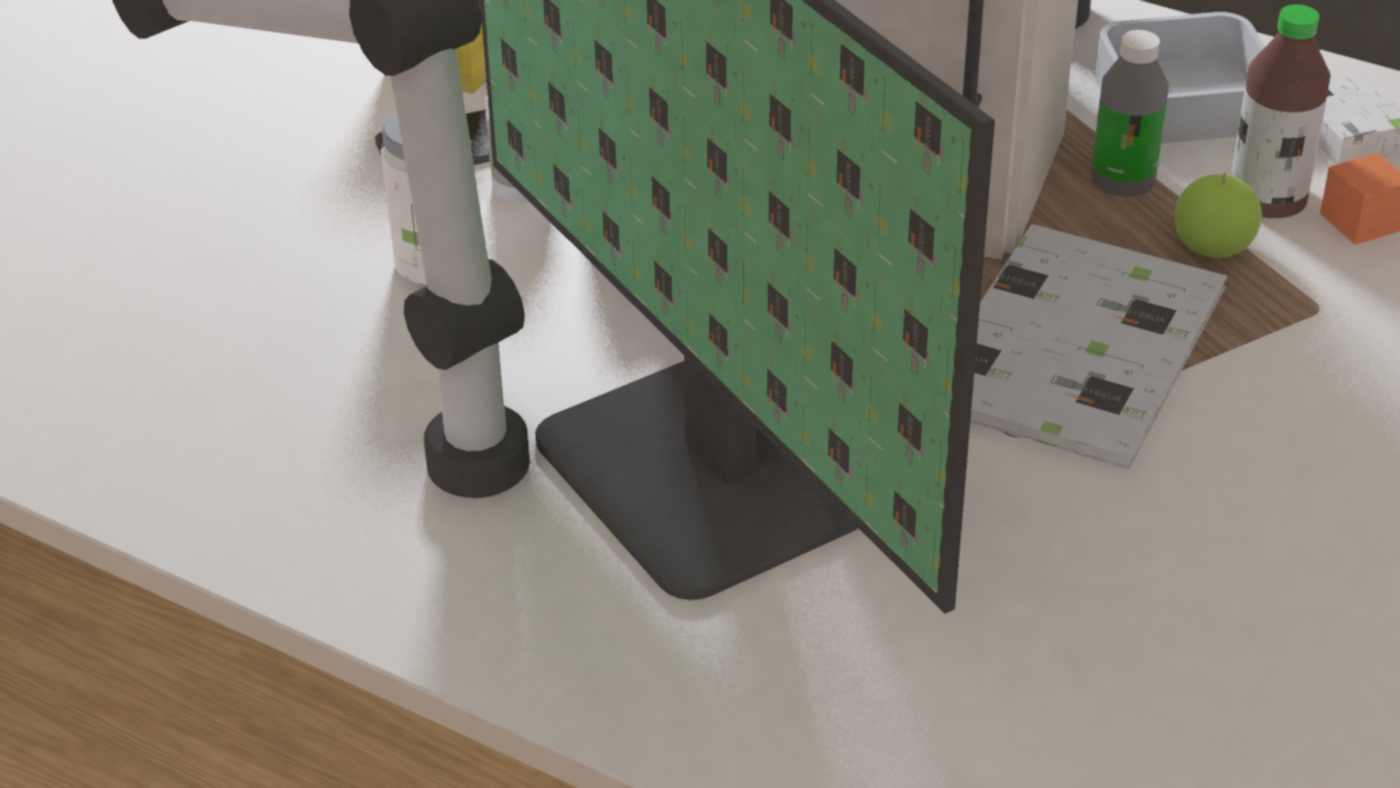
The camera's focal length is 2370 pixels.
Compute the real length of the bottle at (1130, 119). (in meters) Around 0.14 metres long.
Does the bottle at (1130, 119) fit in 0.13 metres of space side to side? yes
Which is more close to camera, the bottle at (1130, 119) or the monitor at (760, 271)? I'd say the monitor.
